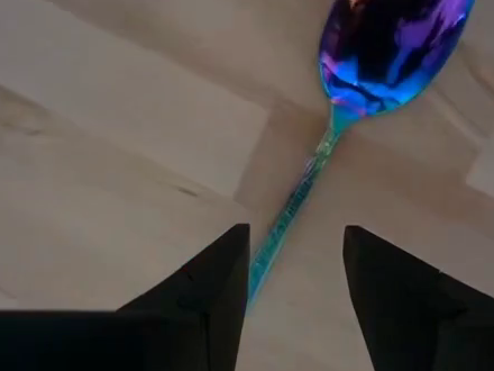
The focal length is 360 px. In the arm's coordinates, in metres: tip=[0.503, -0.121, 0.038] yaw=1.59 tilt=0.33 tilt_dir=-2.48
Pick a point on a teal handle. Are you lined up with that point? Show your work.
Teal handle: pixel (264, 260)
Spot straight below the gripper: (315, 220)
Gap right in the picture ≈ -0.020 m
Gap up in the picture ≈ -0.018 m
Picture right, in the arm's axes = (cos(yaw), sin(yaw)) = (cos(1.59), sin(1.59)) = (-0.019, 1.000)
Picture up, in the arm's axes = (-sin(yaw), cos(yaw)) = (-1.000, -0.019)
Move = gap right · picture right + gap up · picture up = -0.020 · (-0.019, 1.000) + (-0.018) · (-1.000, -0.019) = (0.018, -0.020) m
New position = tip + move = (0.503, -0.121) + (0.018, -0.020) = (0.521, -0.141) m
Length of the move = √(0.018² + (-0.020)²) = 0.027 m
Lined up (within 0.02 m)? 0.027 ≥ 0.02, so no
